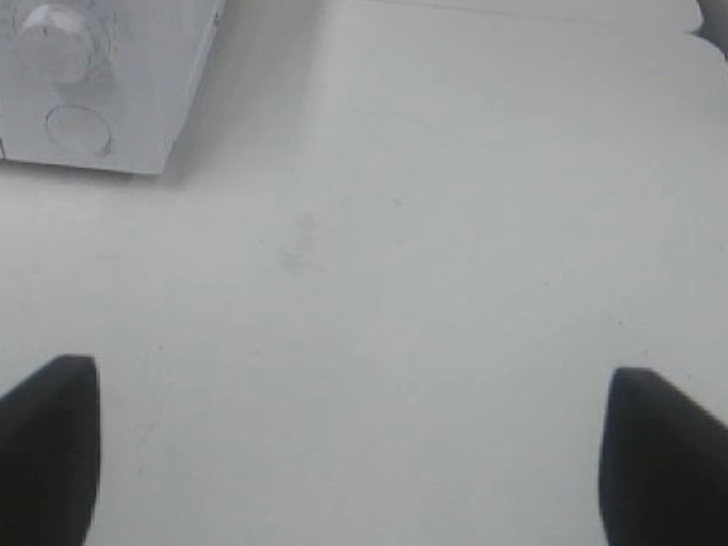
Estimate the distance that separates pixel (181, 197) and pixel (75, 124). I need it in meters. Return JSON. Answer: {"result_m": 0.072}
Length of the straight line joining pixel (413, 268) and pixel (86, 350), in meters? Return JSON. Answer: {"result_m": 0.177}
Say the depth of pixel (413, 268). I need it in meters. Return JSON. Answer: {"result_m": 0.499}
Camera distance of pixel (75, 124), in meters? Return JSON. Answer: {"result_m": 0.490}
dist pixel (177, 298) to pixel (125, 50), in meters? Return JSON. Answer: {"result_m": 0.132}
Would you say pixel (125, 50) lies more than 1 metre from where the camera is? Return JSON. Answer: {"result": false}
